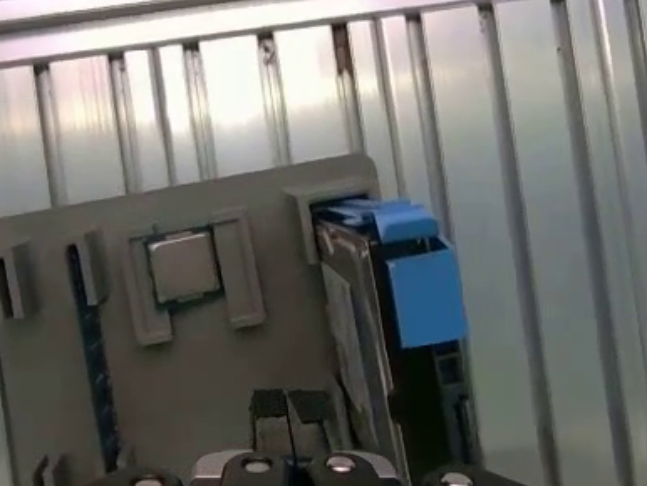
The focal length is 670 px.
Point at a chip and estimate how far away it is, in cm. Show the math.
Location: (183, 267)
Opposite edges: (177, 233), (189, 301)
Size in the image = √((189 − 177)² + (301 − 233)²) = 69 px
Physical size ≈ 3.5 cm
Depth = focal length × physical size / size in the image = 670 × 3.5 / 69 = 34.0 cm
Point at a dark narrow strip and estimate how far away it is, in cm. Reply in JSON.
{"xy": [94, 342], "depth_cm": 32.9}
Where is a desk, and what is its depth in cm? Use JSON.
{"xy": [550, 176], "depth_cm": 35.8}
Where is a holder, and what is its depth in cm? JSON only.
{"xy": [200, 392], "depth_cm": 34.1}
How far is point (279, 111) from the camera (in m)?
0.360
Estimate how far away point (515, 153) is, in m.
0.358
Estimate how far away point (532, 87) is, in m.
0.359
